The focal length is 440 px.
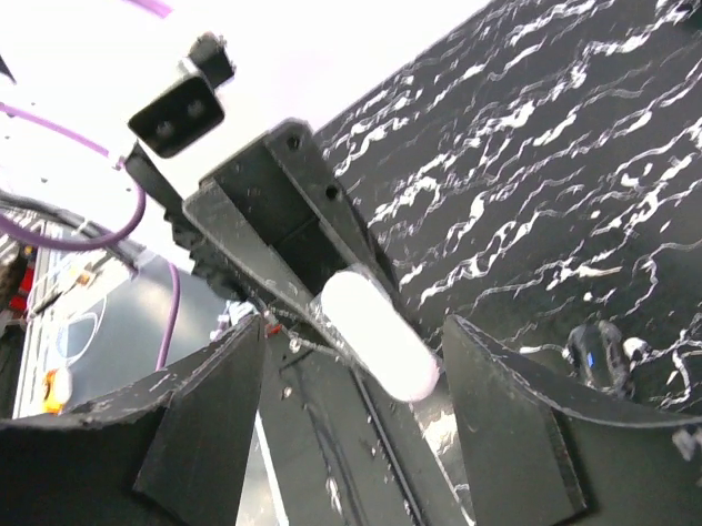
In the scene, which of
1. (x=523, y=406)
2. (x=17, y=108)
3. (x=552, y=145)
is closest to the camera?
(x=523, y=406)

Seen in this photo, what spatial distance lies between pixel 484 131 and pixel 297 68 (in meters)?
0.315

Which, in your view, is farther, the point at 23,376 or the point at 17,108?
the point at 23,376

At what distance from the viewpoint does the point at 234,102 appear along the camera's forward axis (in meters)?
0.228

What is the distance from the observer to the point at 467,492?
366 mm

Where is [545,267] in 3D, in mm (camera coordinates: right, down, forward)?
(193, 5, 427)

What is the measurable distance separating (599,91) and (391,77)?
1.035 feet

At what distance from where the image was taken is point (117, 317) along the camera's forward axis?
73.1 cm

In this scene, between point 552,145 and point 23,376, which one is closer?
point 552,145

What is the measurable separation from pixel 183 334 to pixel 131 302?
169mm

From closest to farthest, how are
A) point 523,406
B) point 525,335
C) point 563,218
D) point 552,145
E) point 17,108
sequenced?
point 523,406 → point 17,108 → point 525,335 → point 563,218 → point 552,145

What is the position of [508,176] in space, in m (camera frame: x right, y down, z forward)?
(0.182, -0.100, 0.501)

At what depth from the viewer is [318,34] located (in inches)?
25.81

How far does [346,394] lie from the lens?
462mm

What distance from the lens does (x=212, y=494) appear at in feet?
0.314

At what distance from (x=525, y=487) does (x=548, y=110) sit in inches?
21.21

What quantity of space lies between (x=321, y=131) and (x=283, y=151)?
0.523 metres

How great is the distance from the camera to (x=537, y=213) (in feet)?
1.509

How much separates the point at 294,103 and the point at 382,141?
0.182 m

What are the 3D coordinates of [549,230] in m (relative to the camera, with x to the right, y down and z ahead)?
(0.205, -0.034, 0.445)

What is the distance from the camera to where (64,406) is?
0.679 meters

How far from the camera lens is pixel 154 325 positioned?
2.211 ft

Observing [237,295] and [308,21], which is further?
[308,21]
